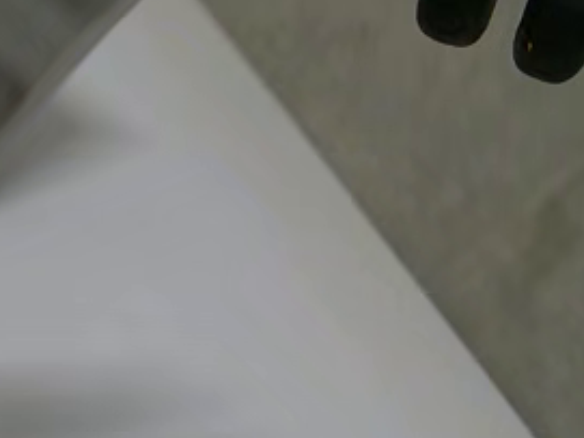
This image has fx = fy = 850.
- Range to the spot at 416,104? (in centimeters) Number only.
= 71.9
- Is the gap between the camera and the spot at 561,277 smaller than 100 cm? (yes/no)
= Yes
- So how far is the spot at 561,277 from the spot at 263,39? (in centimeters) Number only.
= 34.7
